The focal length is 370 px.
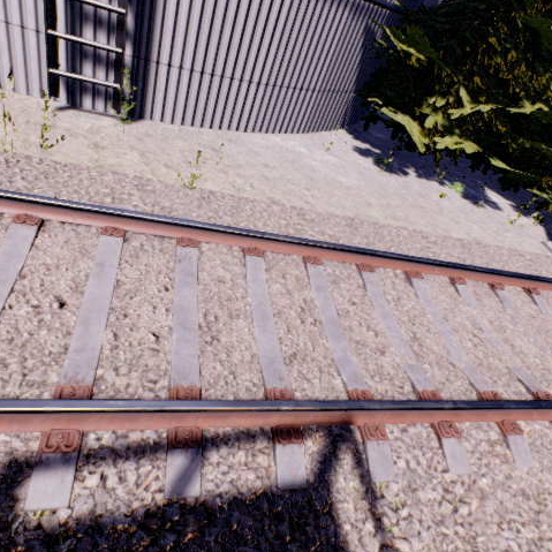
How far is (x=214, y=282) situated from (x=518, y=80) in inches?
317

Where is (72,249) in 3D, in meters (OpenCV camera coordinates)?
(-1.98, -0.27, 3.55)

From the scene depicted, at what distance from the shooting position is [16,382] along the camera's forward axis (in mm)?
2562

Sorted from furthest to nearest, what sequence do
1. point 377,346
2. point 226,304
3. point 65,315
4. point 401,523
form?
point 377,346, point 226,304, point 65,315, point 401,523

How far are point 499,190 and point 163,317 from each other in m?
10.2

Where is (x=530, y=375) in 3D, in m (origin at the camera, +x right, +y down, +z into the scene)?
(3.02, 1.16, 4.48)

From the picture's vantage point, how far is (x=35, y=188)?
3971 millimetres

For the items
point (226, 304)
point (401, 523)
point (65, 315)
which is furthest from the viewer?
point (226, 304)

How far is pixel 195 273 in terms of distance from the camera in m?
3.84

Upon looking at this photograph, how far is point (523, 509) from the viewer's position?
129 inches

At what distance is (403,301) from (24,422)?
4.00m

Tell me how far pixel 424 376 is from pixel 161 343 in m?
2.61

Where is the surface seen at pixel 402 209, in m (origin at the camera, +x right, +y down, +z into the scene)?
(2.45, -1.31, 7.09)

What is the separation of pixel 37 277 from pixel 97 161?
2.38 m

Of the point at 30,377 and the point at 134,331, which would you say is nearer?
the point at 30,377

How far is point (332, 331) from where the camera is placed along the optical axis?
3.91 m

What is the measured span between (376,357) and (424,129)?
6.61m

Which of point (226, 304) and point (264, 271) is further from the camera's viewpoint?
point (264, 271)

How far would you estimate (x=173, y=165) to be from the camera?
5526 mm

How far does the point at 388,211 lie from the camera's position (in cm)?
682

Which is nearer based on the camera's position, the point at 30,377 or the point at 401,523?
the point at 30,377

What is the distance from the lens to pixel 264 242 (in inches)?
173

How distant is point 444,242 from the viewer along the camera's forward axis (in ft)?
21.0
